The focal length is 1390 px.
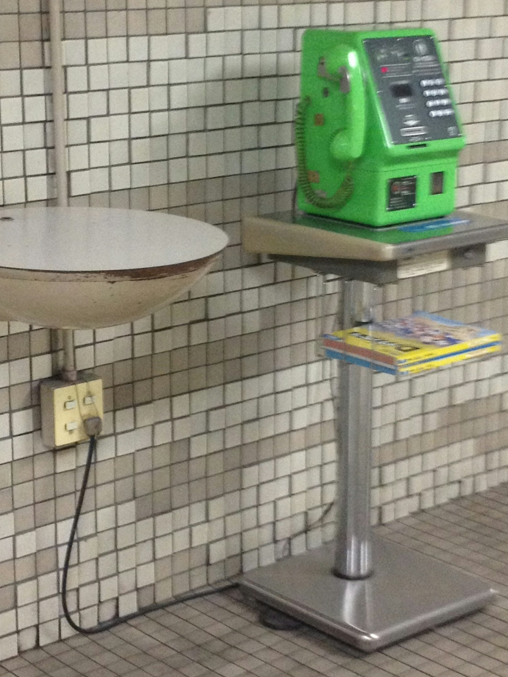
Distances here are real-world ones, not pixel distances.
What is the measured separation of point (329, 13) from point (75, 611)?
4.94 ft

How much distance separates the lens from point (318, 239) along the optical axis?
2.89 metres

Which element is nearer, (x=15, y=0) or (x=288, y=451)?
(x=15, y=0)

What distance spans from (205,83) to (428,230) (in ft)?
1.97

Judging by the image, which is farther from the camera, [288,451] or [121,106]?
[288,451]

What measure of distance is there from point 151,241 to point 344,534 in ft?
3.45

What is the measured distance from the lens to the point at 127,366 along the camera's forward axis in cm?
305

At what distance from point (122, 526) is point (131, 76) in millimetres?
999

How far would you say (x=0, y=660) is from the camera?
2.97 meters

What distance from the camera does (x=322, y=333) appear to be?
3475mm

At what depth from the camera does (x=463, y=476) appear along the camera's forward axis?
3.91m

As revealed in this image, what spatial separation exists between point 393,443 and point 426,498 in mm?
231

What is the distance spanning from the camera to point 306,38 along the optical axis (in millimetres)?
2965

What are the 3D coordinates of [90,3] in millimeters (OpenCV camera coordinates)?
(-336, -688, 2819)

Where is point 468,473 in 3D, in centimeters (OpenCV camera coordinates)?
(60, 38, 391)

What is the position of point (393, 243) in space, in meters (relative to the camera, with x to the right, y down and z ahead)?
(0.28, -0.19, 2.80)

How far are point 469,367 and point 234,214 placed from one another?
3.25 feet

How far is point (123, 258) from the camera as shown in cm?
229

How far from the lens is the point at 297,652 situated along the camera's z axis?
3.02 meters

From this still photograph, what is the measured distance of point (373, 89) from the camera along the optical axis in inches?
112
